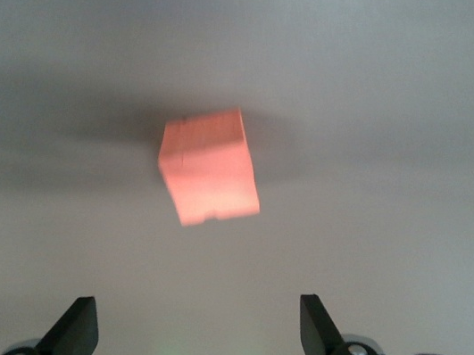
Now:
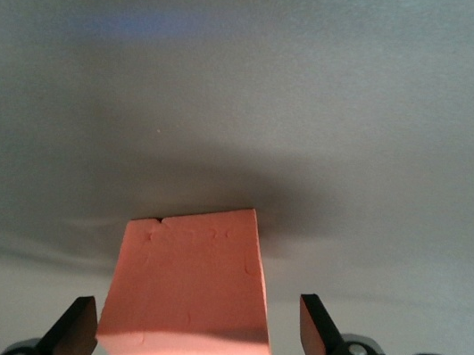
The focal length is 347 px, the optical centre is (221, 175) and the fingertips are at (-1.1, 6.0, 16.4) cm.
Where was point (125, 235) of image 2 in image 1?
[166, 126]
